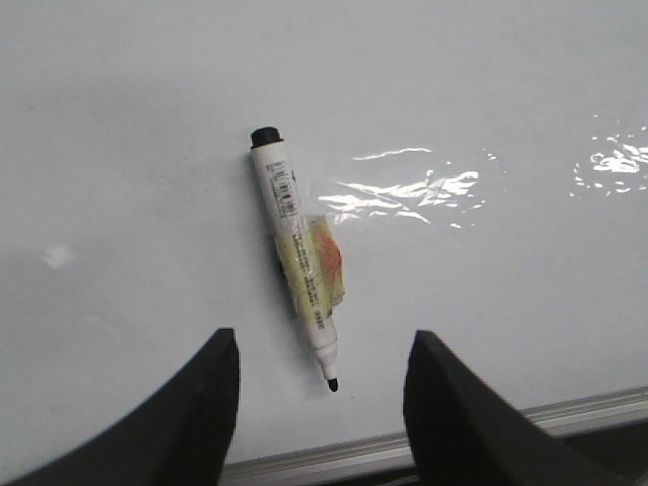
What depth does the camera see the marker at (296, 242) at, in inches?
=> Approximately 8.9 in.
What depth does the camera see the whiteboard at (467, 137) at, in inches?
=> Approximately 9.8 in.
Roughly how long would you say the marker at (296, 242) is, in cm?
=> 12.3 cm, roughly.
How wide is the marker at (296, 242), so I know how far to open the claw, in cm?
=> Best guess: 1.7 cm.
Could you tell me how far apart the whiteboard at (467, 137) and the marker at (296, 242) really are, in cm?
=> Roughly 10.2 cm.
